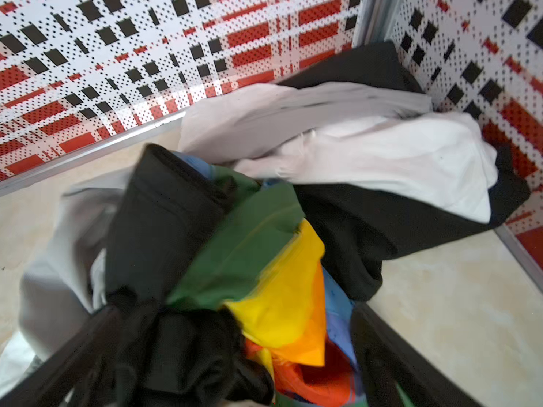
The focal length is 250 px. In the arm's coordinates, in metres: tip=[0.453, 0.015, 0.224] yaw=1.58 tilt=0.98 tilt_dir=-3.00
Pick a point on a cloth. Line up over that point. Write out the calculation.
Cloth: pixel (425, 159)
Where the gripper would land: (257, 324)
Offset right in the image: about 0.170 m
Offset up in the image: about 0.138 m
Image right, in the arm's axes = (cos(yaw), sin(yaw)) = (cos(1.58), sin(1.58)) = (-0.009, 1.000)
Image up, in the arm's axes = (-sin(yaw), cos(yaw)) = (-1.000, -0.009)
Move = offset right * image right + offset up * image up = 0.170 * (-0.009, 1.000) + 0.138 * (-1.000, -0.009) = (-0.140, 0.169) m
New position = tip + move = (0.453, 0.015) + (-0.140, 0.169) = (0.313, 0.184) m
Distance to move = sqrt((-0.140)^2 + 0.169^2) = 0.219 m
Lined up already (within 0.02 m)? 0.219 >= 0.02, so no
